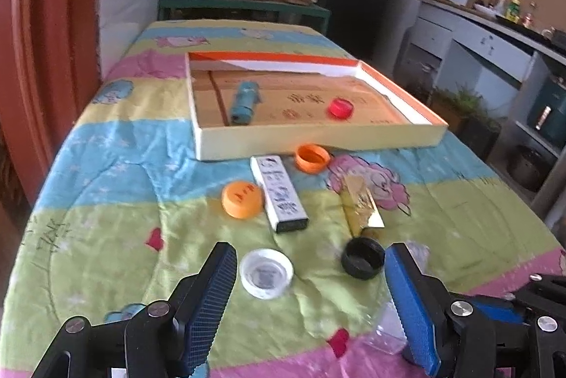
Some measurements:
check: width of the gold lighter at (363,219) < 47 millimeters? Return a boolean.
True
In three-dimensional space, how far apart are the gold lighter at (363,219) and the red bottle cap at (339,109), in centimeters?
About 18.8 centimeters.
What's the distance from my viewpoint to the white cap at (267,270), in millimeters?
About 180 millimeters.
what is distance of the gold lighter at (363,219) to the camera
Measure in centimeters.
About 21.6 centimeters.
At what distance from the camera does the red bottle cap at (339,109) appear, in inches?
About 14.5 inches.
